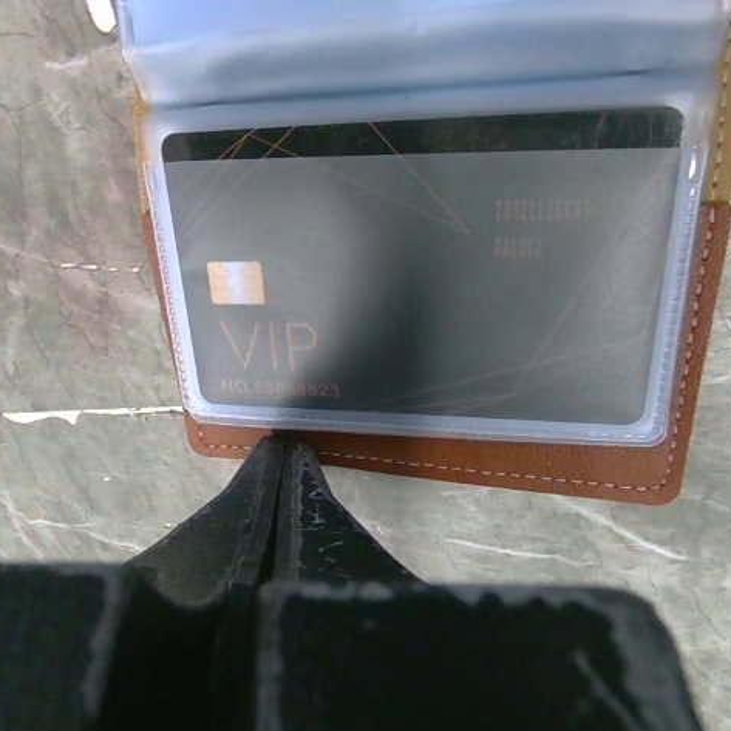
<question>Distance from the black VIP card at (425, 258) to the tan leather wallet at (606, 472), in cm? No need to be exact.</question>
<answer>6 cm.</answer>
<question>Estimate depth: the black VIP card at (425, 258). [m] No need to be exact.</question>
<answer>0.12 m.</answer>
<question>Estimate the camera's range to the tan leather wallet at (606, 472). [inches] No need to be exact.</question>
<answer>5 in.</answer>
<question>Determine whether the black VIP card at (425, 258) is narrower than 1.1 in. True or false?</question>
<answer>False.</answer>
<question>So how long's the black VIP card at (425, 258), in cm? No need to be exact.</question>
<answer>9 cm.</answer>
